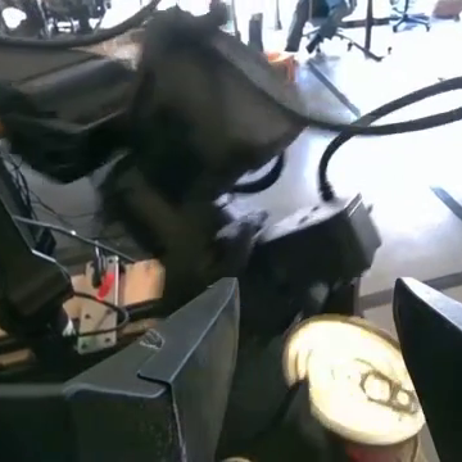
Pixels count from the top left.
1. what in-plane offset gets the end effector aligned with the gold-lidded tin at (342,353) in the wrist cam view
Approximately 2.1 cm to the right and 9.9 cm down.
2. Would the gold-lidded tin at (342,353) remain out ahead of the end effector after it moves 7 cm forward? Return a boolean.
True
